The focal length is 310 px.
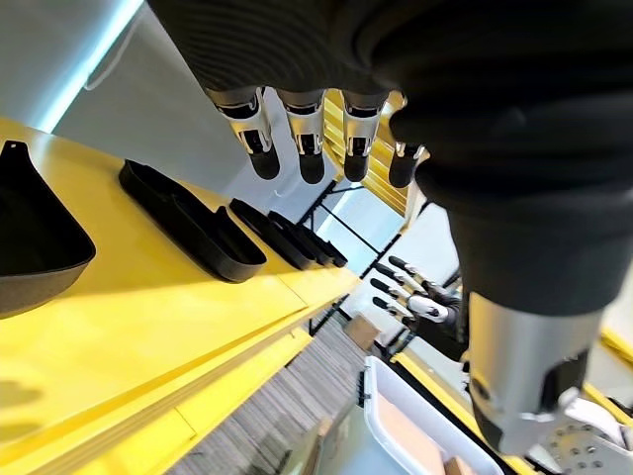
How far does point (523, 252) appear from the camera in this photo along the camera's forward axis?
0.214ft

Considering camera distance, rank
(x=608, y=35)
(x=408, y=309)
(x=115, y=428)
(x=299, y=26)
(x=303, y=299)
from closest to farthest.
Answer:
(x=608, y=35) < (x=299, y=26) < (x=115, y=428) < (x=408, y=309) < (x=303, y=299)

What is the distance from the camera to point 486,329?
8.7 centimetres

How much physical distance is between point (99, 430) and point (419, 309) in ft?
1.13

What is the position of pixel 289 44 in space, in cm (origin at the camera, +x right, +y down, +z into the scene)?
(-0.8, -5.0, 7.4)

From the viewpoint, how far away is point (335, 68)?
0.08 meters

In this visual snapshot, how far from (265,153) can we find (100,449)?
23.6cm

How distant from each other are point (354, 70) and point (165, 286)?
1.186 feet

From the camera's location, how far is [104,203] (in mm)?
438

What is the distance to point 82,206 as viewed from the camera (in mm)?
396

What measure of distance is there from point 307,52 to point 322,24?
0.01 meters

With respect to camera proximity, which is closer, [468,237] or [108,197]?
[468,237]

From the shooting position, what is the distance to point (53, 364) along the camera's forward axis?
8.22 inches

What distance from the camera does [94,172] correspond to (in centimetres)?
50.1

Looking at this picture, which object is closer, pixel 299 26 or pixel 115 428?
pixel 299 26

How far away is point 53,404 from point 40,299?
80mm

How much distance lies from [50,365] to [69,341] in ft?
0.09

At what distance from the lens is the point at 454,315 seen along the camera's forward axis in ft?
1.29

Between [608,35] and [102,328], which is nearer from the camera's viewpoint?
[608,35]

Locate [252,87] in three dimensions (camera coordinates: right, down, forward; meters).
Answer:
(-0.024, -0.056, 0.104)

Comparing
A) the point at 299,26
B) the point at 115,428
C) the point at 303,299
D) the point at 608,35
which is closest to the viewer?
the point at 608,35

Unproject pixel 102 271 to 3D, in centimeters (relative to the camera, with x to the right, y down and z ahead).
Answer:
(-22.5, 1.7, 31.7)

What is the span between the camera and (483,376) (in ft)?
0.36
